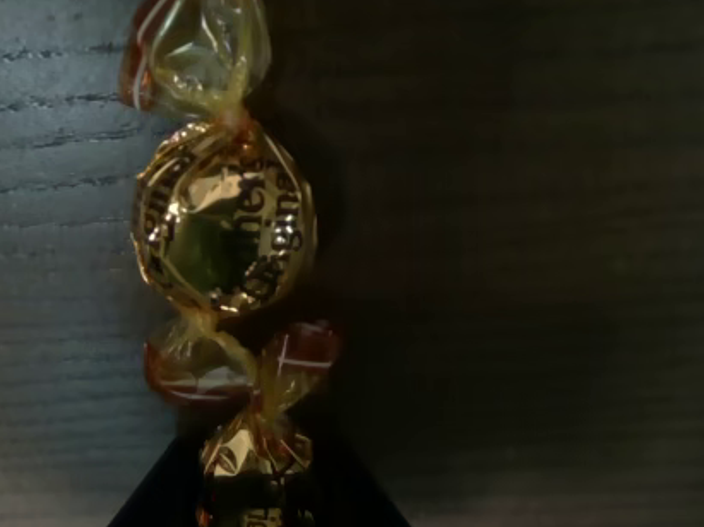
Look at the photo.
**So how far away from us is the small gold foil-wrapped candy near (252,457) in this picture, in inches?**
3.1 inches

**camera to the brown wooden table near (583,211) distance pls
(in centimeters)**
8.3 centimeters

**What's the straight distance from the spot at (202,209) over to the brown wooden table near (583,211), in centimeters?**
5.3 centimeters

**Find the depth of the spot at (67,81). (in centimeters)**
6.6 centimeters

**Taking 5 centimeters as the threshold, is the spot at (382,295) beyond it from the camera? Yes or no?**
yes

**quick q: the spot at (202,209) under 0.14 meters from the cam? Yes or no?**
yes

